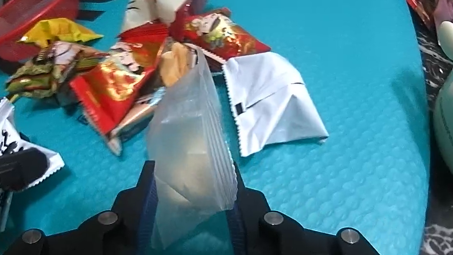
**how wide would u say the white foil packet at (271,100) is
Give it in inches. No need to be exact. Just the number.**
2

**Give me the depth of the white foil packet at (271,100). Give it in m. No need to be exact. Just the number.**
0.14

